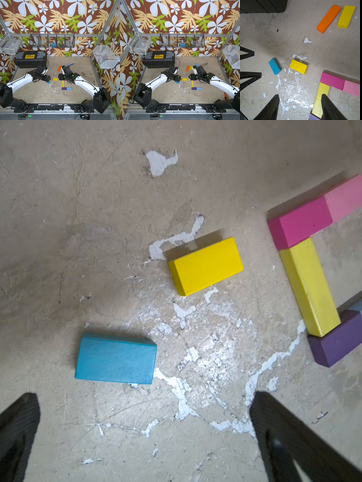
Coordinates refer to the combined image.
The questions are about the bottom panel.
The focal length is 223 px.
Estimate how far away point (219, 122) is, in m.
0.211
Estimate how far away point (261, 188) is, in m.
0.221
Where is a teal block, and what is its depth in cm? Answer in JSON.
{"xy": [115, 358], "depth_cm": 16.8}
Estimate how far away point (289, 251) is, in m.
0.213
